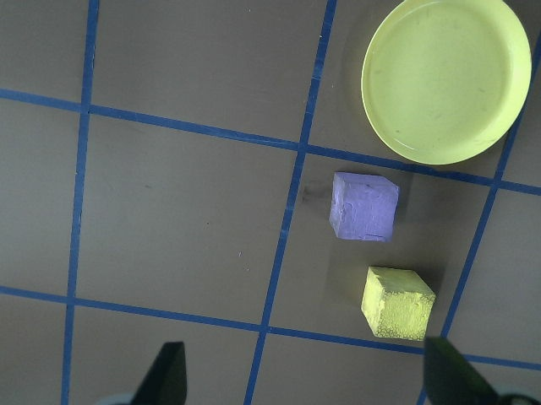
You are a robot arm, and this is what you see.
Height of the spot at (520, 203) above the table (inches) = 0
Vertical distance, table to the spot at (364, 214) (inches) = 2
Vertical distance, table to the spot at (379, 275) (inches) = 1
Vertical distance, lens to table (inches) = 18
